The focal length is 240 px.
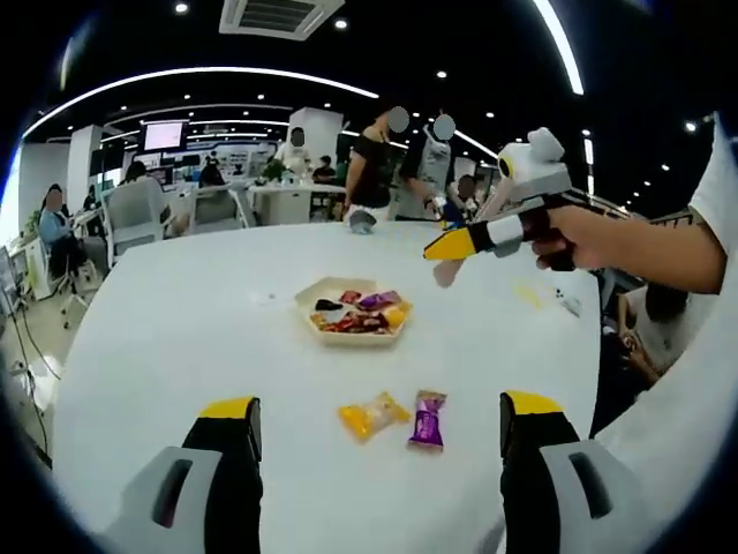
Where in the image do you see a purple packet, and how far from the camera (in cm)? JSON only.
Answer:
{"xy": [428, 418], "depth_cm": 24.7}

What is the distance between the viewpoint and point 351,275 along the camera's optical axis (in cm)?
61.8

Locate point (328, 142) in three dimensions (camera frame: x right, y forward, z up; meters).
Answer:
(-1.064, 4.736, 3.145)

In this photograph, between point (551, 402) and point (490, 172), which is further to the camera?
point (490, 172)

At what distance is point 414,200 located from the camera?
153.5 cm

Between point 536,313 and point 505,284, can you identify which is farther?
point 505,284

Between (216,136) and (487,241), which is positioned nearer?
(487,241)

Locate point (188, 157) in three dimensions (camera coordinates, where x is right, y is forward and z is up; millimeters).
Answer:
(-4684, 4146, 3153)

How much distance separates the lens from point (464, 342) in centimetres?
41.8

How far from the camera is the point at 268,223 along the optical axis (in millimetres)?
2879

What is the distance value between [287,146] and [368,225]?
3.37m

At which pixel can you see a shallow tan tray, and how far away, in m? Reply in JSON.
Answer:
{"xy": [305, 313], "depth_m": 0.400}

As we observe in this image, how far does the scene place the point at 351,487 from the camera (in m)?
0.17

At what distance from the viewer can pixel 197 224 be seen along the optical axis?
133.8cm

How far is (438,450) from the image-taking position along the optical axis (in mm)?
222

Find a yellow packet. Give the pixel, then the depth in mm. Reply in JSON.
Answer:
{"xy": [370, 414], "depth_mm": 243}

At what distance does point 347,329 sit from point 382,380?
0.352 feet

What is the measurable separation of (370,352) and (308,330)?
111mm

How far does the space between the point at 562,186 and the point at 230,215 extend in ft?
6.03

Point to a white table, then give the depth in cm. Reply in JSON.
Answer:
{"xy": [173, 335], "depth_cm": 29.9}

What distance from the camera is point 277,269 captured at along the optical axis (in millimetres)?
585
